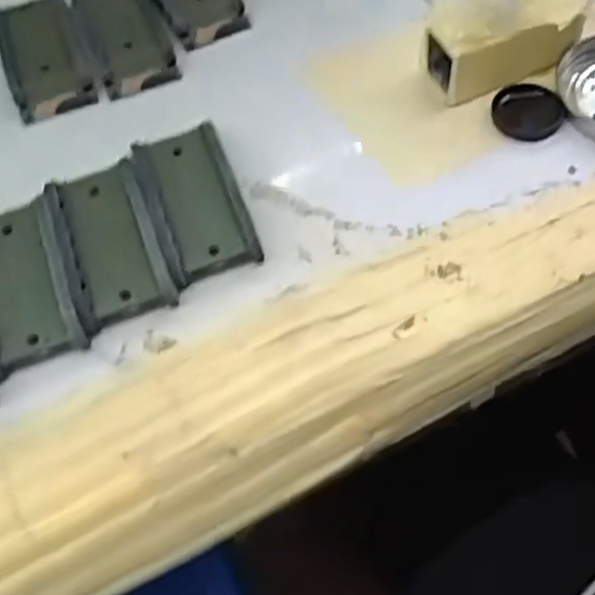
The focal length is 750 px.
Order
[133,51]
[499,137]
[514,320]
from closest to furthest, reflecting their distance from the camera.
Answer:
[514,320]
[499,137]
[133,51]

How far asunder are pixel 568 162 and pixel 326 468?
0.194 metres

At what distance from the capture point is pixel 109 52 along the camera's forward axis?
44.3 centimetres

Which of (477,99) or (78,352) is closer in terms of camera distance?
(78,352)

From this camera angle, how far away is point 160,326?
34.4 centimetres

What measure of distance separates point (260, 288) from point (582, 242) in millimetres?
150

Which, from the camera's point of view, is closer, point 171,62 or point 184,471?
point 184,471

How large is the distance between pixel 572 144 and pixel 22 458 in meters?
0.295

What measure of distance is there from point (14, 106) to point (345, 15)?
0.654 ft

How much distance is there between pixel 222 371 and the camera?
1.047 feet

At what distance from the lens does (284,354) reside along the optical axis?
0.318 m

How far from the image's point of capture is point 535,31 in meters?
0.383

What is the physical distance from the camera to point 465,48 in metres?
0.381

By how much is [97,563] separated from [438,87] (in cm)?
29.1

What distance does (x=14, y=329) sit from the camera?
338mm

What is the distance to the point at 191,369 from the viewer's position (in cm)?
32.3

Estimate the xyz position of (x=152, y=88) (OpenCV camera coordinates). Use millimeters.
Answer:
(-81, -116, 436)

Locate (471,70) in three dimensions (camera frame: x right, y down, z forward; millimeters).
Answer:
(90, -116, 393)

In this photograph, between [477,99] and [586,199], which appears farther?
[477,99]

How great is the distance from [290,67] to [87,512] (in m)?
0.278

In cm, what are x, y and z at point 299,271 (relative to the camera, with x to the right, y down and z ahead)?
(0.1, -1.2, 35.2)

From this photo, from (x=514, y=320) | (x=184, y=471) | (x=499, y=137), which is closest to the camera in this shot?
(x=184, y=471)

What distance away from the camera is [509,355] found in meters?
0.331
